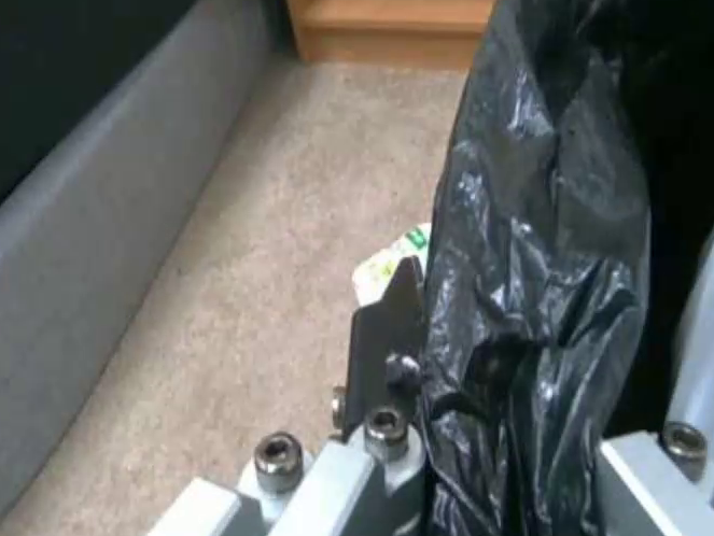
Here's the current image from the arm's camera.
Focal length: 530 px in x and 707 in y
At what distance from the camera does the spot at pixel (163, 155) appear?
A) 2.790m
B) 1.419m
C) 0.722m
C) 0.722m
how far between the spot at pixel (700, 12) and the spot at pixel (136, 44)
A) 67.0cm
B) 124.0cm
A) 67.0cm
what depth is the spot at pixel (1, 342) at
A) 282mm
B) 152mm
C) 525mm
C) 525mm
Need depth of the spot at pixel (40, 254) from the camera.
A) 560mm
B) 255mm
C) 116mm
A) 560mm
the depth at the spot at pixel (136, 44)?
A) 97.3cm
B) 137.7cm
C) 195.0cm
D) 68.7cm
D) 68.7cm
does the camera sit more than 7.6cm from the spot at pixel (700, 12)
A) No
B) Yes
B) Yes
